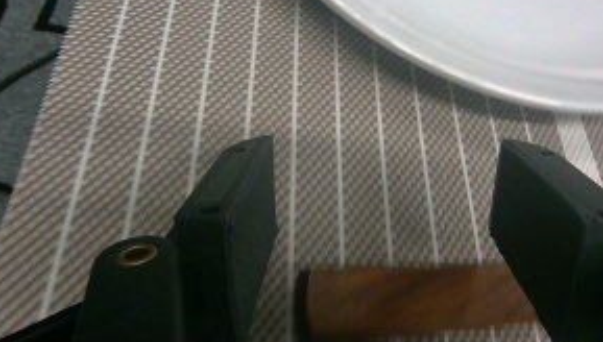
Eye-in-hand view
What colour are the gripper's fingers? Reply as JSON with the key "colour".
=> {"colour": "black"}
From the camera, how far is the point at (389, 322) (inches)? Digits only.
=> 4
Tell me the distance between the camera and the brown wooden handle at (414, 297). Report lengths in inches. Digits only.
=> 4
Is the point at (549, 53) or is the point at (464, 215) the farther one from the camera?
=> point at (549, 53)
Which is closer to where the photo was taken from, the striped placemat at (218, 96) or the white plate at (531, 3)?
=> striped placemat
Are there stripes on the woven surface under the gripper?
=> Yes, light stripes run across the woven surface.
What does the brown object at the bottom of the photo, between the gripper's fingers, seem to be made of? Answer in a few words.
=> Wood, with visible grain
